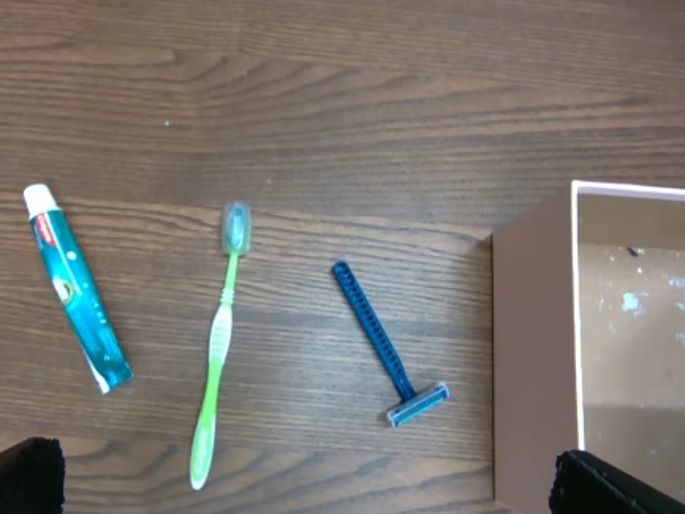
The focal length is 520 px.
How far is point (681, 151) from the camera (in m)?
0.396
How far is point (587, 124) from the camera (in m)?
0.395
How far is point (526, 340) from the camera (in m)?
0.309
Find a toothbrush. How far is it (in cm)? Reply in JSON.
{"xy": [238, 212], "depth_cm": 33.9}
